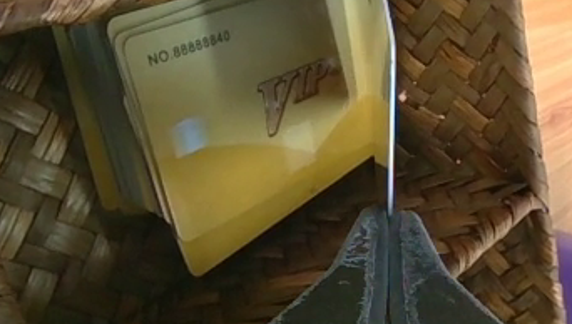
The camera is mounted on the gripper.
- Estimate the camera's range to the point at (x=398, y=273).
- Roughly 106 mm
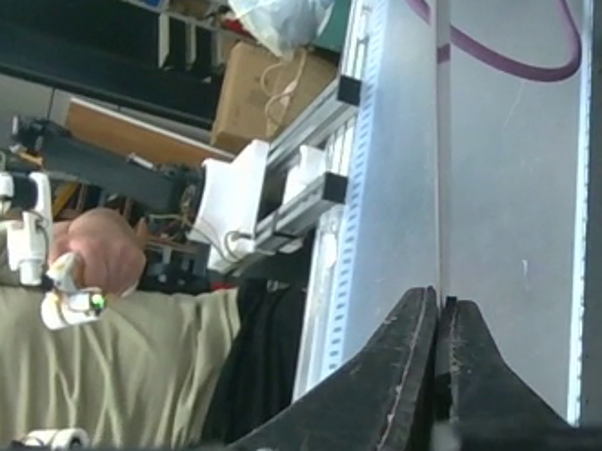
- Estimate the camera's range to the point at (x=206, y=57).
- Roughly 5495 mm
